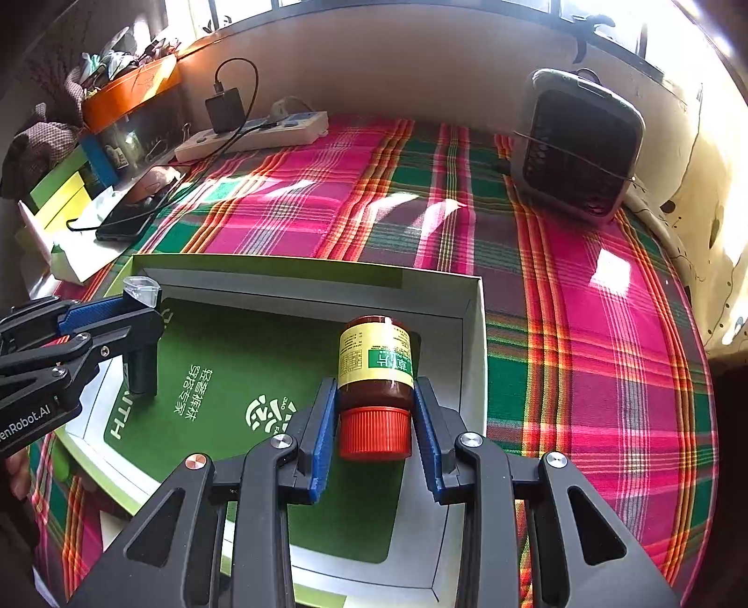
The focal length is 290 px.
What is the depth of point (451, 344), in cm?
14.8
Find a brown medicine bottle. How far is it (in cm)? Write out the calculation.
Position in the image: (375, 364)
Endpoints: (338, 387), (413, 387)
Apparent span = 413 - 338 = 75 px
Actual span ≈ 2.9 cm
Distance from the camera = focal length * actual span / apparent span = 290 * 2.9 / 75 = 11.2 cm
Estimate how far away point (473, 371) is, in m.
0.120
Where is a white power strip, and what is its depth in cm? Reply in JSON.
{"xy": [299, 129], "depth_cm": 29.8}
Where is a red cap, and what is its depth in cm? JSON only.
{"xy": [372, 433], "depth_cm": 9.5}
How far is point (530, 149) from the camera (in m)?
0.192
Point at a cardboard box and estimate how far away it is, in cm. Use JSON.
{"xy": [440, 307], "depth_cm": 15.0}
